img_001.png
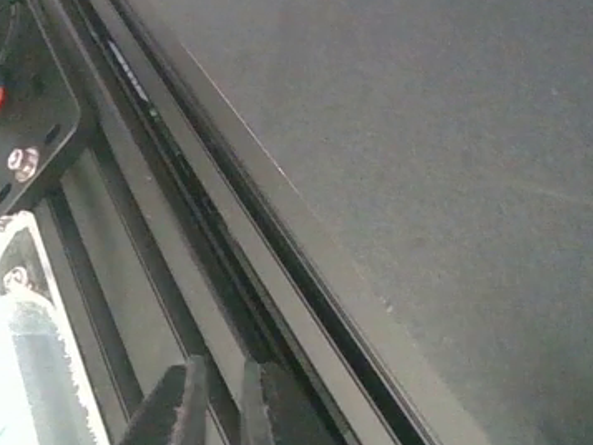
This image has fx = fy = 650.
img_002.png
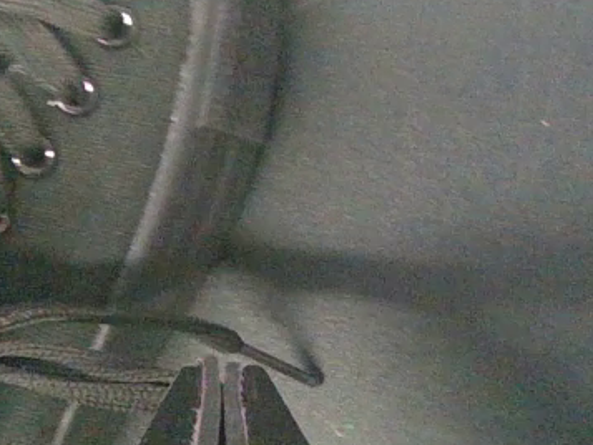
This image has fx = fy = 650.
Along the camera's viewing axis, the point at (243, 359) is 14.9 cm out.
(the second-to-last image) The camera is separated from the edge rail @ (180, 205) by 22.3 cm.
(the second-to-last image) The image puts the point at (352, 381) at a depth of 17.1 cm.
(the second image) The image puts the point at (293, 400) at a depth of 14.4 cm.
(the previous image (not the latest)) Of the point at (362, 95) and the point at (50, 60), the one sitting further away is the point at (50, 60).
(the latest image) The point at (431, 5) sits 15.0 cm from the camera.
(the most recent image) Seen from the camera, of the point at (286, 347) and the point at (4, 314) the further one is the point at (286, 347).
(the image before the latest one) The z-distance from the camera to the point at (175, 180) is 22.9 cm.
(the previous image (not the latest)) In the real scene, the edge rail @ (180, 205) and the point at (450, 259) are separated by 9.7 cm, point to point.
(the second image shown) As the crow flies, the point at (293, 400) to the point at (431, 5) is 9.3 cm.
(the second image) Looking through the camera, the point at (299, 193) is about 15.3 cm away.
